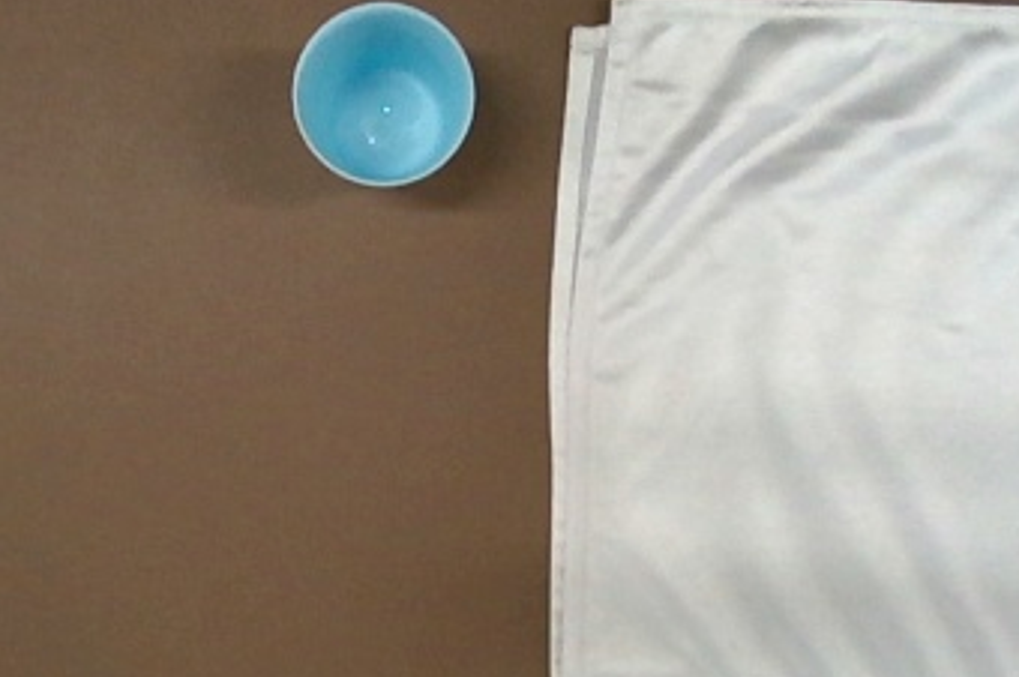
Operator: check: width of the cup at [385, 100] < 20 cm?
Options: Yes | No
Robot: Yes
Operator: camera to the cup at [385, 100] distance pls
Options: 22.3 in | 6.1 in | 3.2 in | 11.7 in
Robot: 22.3 in
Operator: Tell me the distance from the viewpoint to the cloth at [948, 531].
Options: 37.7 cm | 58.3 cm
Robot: 58.3 cm
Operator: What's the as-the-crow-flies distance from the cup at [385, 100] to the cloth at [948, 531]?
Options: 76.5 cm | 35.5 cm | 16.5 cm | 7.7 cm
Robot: 35.5 cm
